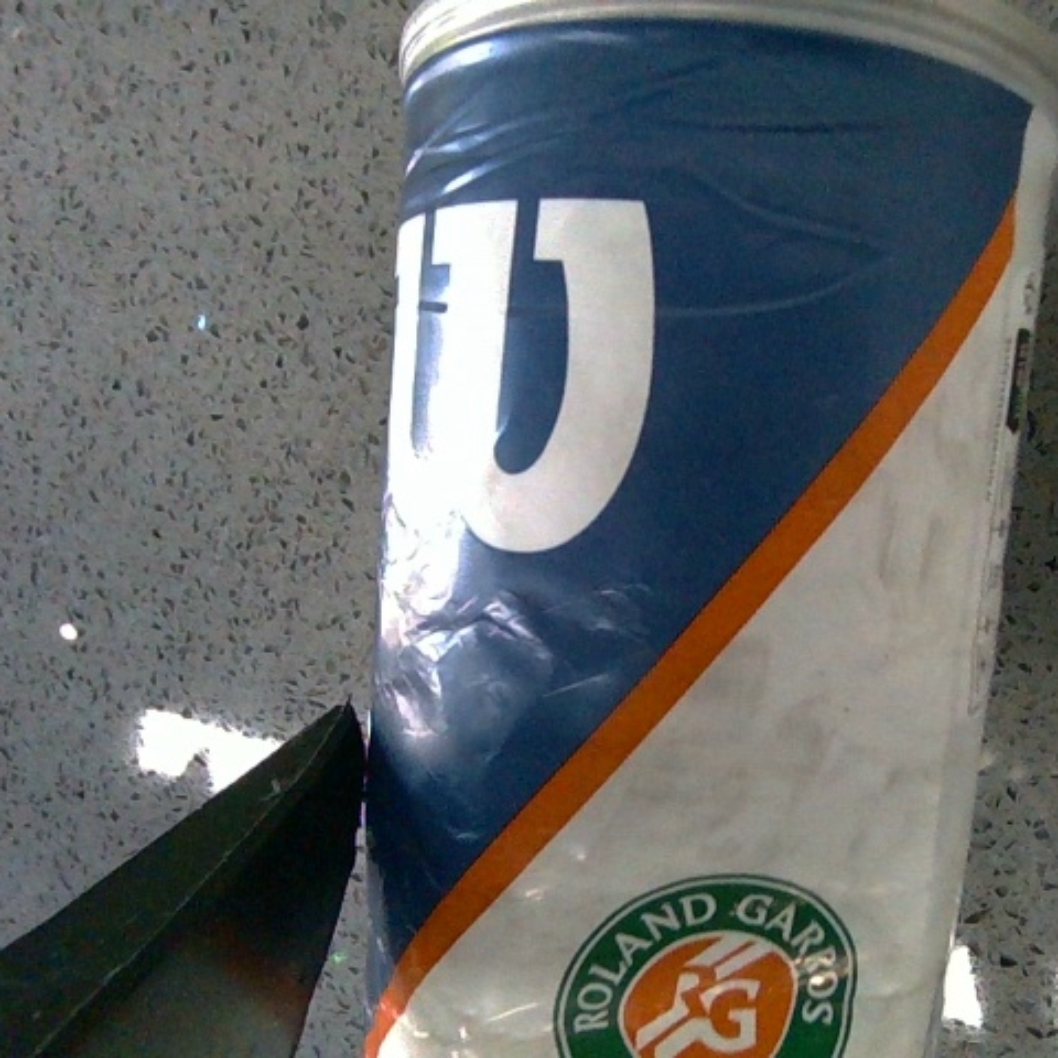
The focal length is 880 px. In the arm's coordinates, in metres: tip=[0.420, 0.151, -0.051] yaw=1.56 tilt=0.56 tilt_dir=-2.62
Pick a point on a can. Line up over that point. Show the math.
Can: pixel (708, 508)
Going straight down, the gripper lands at: (711, 736)
Gap right in the picture ≈ 0.006 m
Gap up in the picture ≈ 0.026 m
Picture right, in the arm's axes = (cos(yaw), sin(yaw)) = (cos(1.56), sin(1.56)) = (0.011, 1.000)
Picture up, in the arm's axes = (-sin(yaw), cos(yaw)) = (-1.000, 0.011)
Move = gap right * picture right + gap up * picture up = 0.006 * (0.011, 1.000) + 0.026 * (-1.000, 0.011) = (-0.026, 0.006) m
Target = tip + move = (0.420, 0.151) + (-0.026, 0.006) = (0.394, 0.157) m
Distance to move = sqrt((-0.026)^2 + 0.006^2) = 0.027 m
Already lined up (within 0.02 m)? 0.027 >= 0.02, so no
